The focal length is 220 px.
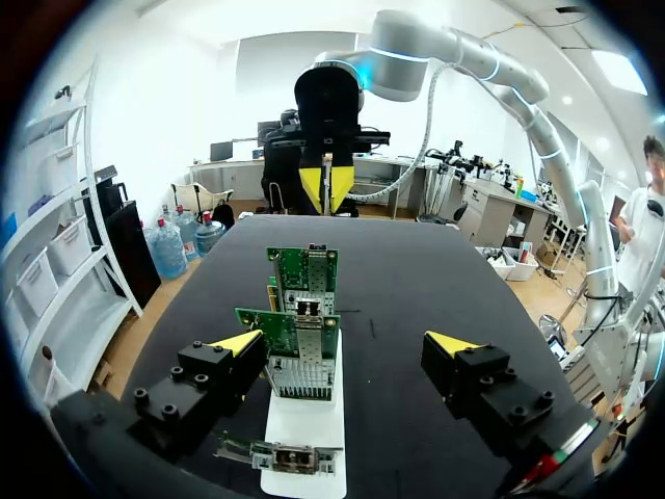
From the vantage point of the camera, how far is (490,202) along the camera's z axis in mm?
1523

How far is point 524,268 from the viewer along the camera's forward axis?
1.578 meters

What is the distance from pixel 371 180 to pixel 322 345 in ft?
8.771

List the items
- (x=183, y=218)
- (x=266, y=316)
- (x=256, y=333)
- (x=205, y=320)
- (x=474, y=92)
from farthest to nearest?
(x=474, y=92)
(x=183, y=218)
(x=205, y=320)
(x=266, y=316)
(x=256, y=333)

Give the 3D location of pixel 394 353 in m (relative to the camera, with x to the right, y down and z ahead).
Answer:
(0.069, 0.133, 0.266)

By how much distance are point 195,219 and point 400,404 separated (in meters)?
2.007

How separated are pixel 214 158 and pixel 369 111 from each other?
2.005 metres

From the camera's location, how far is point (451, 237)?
585 mm

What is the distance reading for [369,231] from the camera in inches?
22.66

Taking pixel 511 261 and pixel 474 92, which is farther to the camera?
pixel 474 92

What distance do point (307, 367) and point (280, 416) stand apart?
10.2 centimetres

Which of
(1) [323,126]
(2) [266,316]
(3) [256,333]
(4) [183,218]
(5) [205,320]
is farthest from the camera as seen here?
(4) [183,218]

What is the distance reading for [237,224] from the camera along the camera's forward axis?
57.0cm

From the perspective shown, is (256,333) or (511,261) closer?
(256,333)

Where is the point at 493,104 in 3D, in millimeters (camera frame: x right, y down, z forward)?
(2157, -2153, 2017)

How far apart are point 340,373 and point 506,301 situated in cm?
36.8

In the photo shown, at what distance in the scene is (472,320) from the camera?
31.7cm

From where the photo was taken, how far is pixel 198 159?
7.234 ft

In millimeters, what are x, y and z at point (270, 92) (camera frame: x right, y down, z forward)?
(-943, -2120, 2164)

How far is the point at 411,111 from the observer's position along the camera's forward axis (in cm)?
232.3

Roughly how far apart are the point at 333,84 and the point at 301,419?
0.346 m

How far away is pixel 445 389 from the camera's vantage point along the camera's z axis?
0.074m

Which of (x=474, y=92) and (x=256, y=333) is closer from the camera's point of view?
(x=256, y=333)
